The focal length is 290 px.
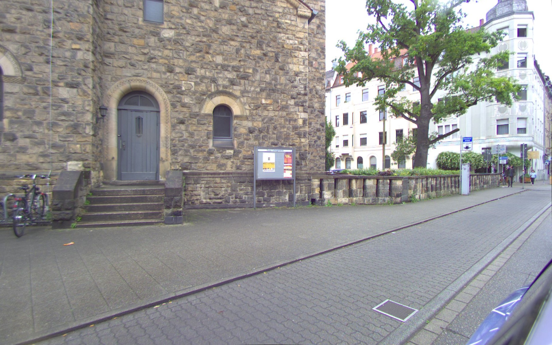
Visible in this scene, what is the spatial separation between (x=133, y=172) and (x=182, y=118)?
2.19m

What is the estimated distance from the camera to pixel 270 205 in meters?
9.78

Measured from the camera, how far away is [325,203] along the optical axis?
10385mm

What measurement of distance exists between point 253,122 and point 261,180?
1.92 m

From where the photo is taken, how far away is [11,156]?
6891 mm

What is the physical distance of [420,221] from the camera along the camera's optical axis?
7.81 meters

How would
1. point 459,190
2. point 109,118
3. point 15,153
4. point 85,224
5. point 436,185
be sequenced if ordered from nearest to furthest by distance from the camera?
1. point 85,224
2. point 15,153
3. point 109,118
4. point 436,185
5. point 459,190

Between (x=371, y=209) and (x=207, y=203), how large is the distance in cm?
536

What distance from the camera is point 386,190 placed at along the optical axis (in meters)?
11.2

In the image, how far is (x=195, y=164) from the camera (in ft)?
30.0

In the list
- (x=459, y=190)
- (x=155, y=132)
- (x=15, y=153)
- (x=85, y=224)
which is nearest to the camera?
(x=85, y=224)

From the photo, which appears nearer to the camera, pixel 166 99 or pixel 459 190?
pixel 166 99

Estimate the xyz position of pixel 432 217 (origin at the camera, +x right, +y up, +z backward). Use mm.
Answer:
(4779, -1382, -8501)

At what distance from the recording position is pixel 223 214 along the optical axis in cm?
809

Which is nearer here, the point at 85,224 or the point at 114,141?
the point at 85,224

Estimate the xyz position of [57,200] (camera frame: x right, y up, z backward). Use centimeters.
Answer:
(-461, -65, -612)

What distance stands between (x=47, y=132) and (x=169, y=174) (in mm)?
3192

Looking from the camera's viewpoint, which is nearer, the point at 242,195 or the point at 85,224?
the point at 85,224

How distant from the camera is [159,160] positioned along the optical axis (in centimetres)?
888

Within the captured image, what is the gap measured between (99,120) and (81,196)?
2.37 m

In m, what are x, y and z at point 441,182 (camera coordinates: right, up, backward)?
(8.67, -0.68, -14.64)

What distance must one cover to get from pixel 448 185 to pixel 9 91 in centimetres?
1807

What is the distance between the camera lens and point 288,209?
30.8 ft
